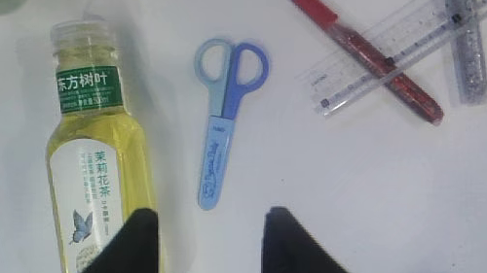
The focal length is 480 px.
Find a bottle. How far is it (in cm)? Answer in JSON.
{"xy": [97, 162], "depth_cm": 29.9}
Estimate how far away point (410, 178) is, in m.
0.336
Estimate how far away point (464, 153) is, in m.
0.331
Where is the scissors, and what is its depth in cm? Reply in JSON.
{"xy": [227, 92], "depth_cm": 34.4}
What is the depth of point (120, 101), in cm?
32.6
